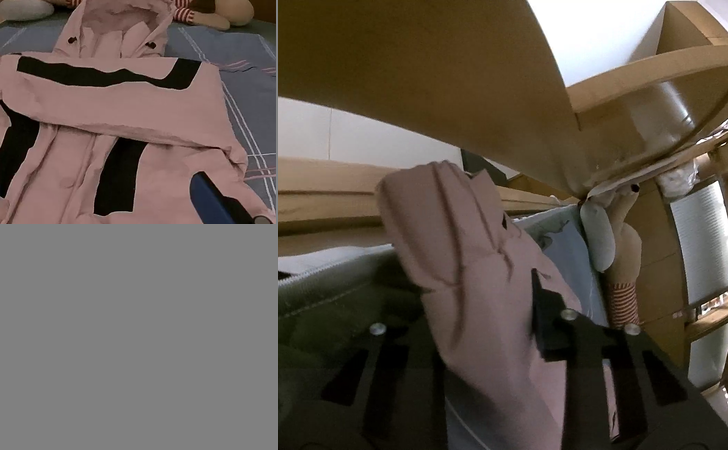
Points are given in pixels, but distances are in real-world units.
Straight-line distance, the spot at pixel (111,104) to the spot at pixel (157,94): 71 millimeters.
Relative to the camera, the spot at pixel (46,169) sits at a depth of 259 millimeters.
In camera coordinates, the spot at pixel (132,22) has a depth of 674 millimeters.
